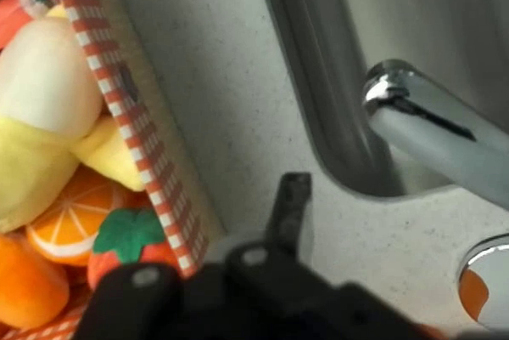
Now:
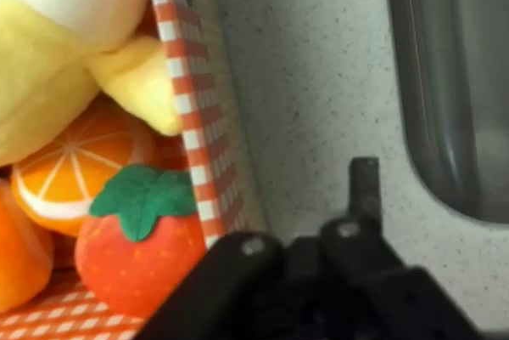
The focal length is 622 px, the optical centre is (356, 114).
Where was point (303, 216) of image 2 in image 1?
[248, 217]
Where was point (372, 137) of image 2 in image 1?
[289, 152]
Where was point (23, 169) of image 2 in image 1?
[34, 225]
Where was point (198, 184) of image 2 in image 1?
[165, 226]
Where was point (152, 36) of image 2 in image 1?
[109, 116]
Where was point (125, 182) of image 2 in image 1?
[113, 224]
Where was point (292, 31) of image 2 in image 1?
[215, 84]
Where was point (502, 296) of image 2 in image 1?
[401, 248]
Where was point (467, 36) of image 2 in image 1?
[363, 40]
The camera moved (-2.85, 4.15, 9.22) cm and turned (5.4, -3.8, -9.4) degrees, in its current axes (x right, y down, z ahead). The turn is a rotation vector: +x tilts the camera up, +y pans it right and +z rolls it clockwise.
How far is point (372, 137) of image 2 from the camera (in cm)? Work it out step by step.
Same point in image 1: (289, 152)
Lens distortion: small
Corrected for the turn = (289, 152) rotated by (-5.4, 3.8, 9.4) degrees = (320, 203)
Disparity in y = 203 − 137 = 66 px
Pixels from centre = 203 − 114 = 89 px
Depth = (focal length × move down − pixels from centre × move ahead) ÷ disparity = (622 × 4.15 − 89 × 9.22) ÷ 66 = (2581.3 − 820.58) ÷ 66 = 1760.72 ÷ 66 = 26.7 cm
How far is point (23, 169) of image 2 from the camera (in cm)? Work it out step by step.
Same point in image 1: (34, 225)
Lens distortion: small
Corrected for the turn = (34, 225) rotated by (-5.4, 3.8, 9.4) degrees = (61, 231)
Disparity in y = 231 − 169 = 62 px
Pixels from centre = 231 − 114 = 117 px
Depth = (focal length × move down − pixels from centre × move ahead) ÷ disparity = (622 × 4.15 − 117 × 9.22) ÷ 62 = (2581.3 − 1078.74) ÷ 62 = 1502.56 ÷ 62 = 24.2 cm
